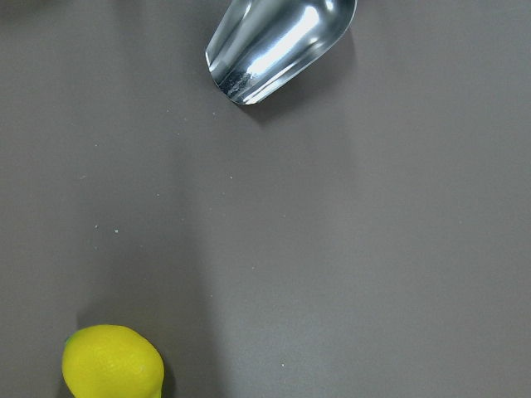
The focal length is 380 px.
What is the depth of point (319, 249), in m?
0.362
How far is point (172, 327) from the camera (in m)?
0.361
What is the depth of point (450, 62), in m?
0.364
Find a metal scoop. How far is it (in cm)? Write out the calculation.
Position in the image: (266, 41)
Endpoints: (206, 52), (325, 52)
Size in pixels = 325 - 206 = 119 px
True size ≈ 10.7 cm
Depth = focal length · true size / size in pixels = 380 · 10.7 / 119 = 34.2 cm
